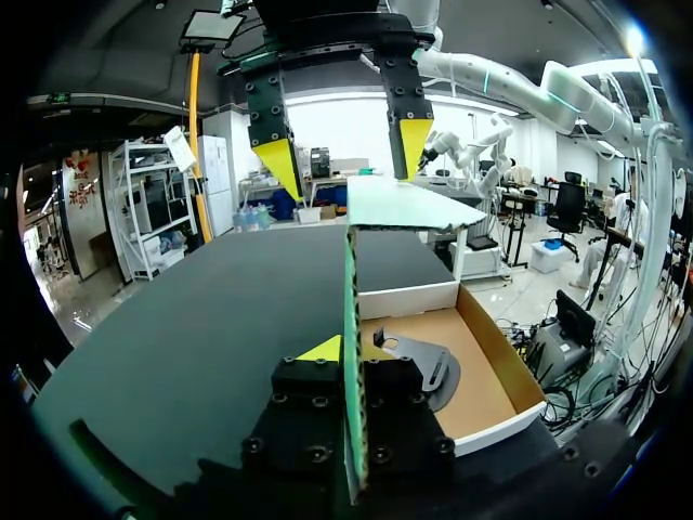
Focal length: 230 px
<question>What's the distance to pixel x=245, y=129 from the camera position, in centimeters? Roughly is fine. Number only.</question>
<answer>438</answer>
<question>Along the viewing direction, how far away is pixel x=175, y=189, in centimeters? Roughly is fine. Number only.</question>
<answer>294</answer>
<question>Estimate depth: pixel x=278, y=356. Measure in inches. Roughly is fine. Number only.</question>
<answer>9</answer>
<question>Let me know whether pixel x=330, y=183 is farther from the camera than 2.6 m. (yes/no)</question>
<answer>Yes.</answer>
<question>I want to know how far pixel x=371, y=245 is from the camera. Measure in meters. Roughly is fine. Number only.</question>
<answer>0.54</answer>
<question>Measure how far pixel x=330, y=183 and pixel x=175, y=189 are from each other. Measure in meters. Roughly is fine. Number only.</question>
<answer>2.98</answer>
